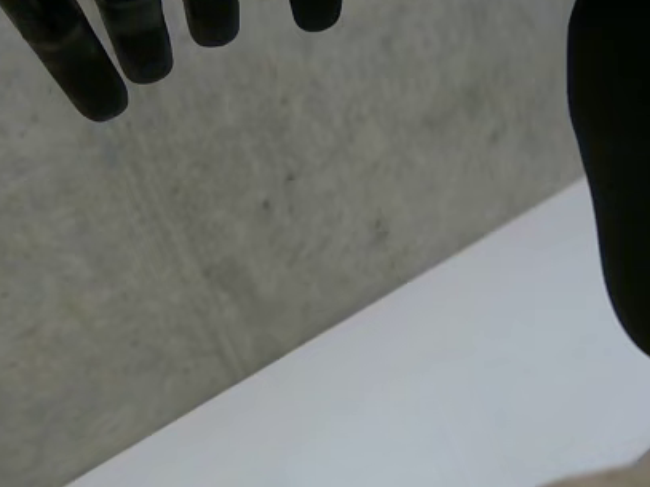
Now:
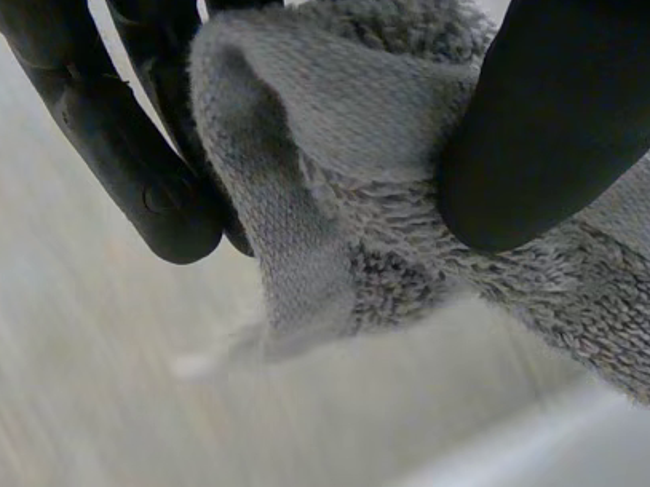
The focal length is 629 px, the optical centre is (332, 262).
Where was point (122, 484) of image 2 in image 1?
out of view
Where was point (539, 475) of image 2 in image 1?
[205, 443]
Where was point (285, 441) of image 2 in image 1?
out of view
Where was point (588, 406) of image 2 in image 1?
[271, 373]
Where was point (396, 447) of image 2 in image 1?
[75, 430]
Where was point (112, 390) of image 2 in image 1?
out of view
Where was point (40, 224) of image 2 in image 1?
out of view
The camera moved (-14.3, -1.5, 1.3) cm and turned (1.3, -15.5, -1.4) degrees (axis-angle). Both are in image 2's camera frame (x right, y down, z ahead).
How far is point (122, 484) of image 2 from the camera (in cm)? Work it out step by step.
In image 1: out of view, so can't triangulate
Depth by eye ≈ 56.2 cm
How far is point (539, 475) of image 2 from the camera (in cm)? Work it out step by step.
In image 1: (205, 443)
Lens distortion: small
Corrected for the turn = (205, 443) rotated by (-1.3, 15.5, 1.4) degrees = (372, 454)
Disparity in x = 372 - 539 = -167 px
Pixels from centre = 372 - 332 = 40 px
Depth = (focal length · move right - pixels from centre · move ahead) / disparity = (629 · (-14.3) - 40 · 1.3) / (-167) = (-8994.7 - 52) / (-167) = -9046.7 / (-167) = 54.2 cm
